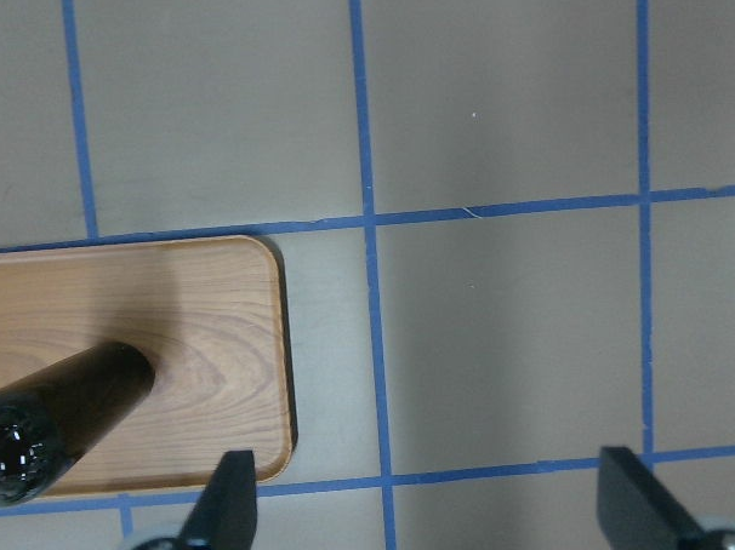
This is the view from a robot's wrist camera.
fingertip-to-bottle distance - 29cm.
